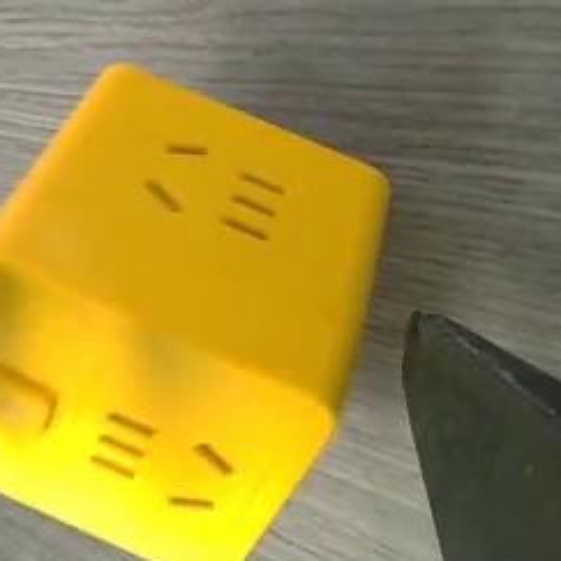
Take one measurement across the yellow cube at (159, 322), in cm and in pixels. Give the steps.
True size ≈ 7.0 cm
Edge pixels: (73, 525), (248, 115)
Size in the image = √((248 - 73)² + (525 - 115)²) = 446 px
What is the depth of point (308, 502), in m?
0.205
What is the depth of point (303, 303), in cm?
12.8
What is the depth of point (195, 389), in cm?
12.2
